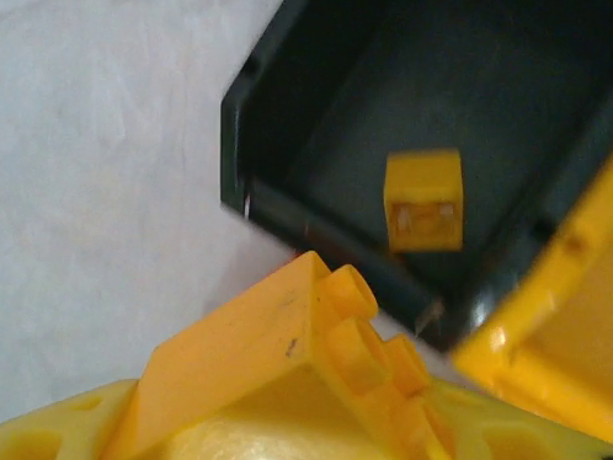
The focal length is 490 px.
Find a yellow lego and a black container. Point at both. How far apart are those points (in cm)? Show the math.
Yellow lego: pixel (422, 187), depth ≈ 20.2 cm
Black container: pixel (505, 46), depth ≈ 22.2 cm
Offset in the image plane ≈ 8.1 cm
Depth offset = 22.2 − 20.2 = 2.0 cm
Distance = √(offset in the image plane² + depth offset²) = √(8.1² + 2.0²) = 8.3 cm
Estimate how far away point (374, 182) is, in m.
0.237
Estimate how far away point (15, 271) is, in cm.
30.9
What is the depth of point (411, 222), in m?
0.213
